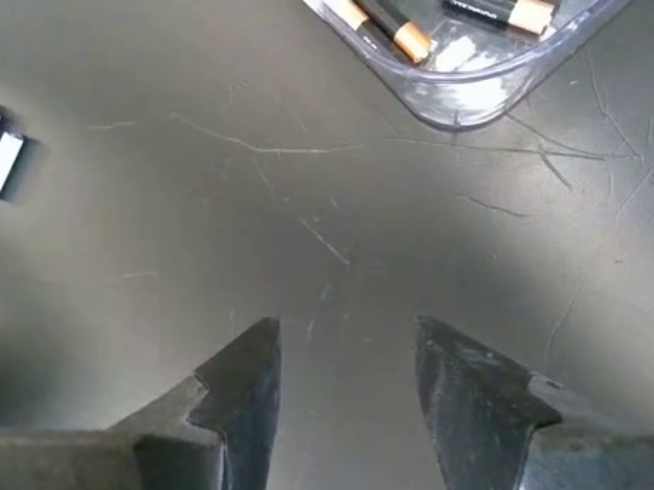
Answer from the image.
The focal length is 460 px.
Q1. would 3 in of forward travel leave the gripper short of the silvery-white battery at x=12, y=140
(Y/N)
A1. Y

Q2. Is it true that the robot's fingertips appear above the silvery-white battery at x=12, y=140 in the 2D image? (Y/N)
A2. N

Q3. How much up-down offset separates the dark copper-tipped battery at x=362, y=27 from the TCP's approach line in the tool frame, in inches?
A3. up: 3.1

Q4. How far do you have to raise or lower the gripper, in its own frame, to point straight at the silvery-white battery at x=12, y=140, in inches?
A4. up: 1.1

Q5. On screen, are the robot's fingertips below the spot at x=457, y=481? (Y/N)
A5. N

